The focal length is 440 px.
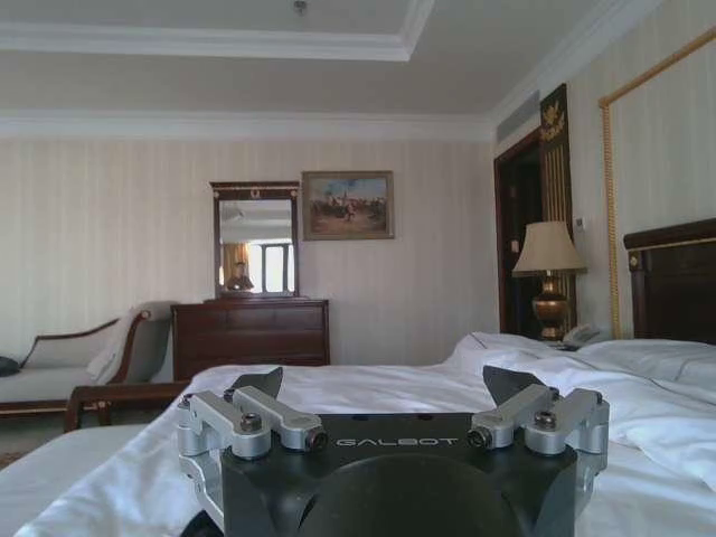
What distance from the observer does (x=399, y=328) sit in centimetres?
388.1

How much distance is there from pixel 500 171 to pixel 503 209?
33.3 centimetres

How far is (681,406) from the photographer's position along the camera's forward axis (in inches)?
30.56

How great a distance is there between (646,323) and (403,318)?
2.015 meters

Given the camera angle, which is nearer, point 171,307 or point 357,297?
point 171,307

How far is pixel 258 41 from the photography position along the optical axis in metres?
2.826

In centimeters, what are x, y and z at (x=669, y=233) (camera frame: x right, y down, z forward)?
(139.8, -18.8, 198.4)

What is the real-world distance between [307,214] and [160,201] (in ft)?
4.029

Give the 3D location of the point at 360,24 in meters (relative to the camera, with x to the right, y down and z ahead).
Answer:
(-0.001, -1.577, 2.755)

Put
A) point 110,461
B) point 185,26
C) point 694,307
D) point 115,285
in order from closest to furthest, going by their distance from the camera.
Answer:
point 110,461 < point 694,307 < point 185,26 < point 115,285

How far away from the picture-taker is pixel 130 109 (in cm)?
355.0

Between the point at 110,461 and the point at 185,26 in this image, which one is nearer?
the point at 110,461

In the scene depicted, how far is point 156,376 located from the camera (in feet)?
11.479

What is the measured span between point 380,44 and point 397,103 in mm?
769

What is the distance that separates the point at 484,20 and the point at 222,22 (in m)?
1.580

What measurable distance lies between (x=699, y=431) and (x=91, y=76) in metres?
3.719

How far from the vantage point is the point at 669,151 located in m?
2.058

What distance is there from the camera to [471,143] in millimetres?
4015

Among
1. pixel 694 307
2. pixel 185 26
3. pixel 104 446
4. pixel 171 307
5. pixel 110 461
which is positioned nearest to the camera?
pixel 110 461

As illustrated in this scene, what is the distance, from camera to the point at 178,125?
12.186 ft

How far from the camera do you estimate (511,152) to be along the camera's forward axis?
3612 mm

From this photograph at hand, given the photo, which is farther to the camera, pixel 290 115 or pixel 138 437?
pixel 290 115

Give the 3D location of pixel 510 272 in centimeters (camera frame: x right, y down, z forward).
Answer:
(130.2, -2.0, 383.2)
